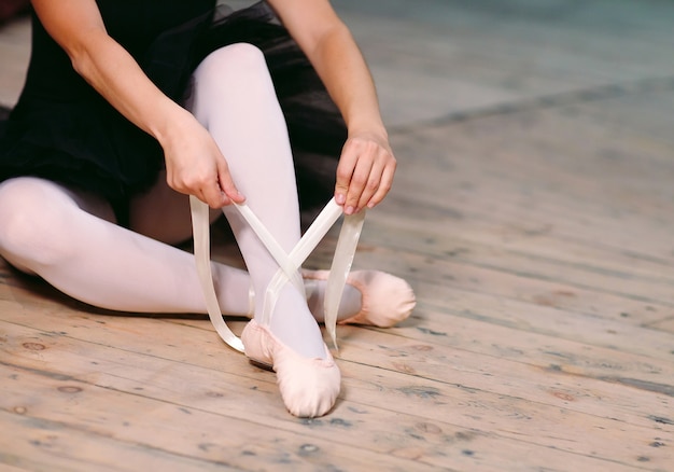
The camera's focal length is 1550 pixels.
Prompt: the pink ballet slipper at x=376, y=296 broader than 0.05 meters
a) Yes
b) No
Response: a

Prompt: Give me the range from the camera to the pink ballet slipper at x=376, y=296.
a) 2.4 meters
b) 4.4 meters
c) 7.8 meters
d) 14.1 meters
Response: a

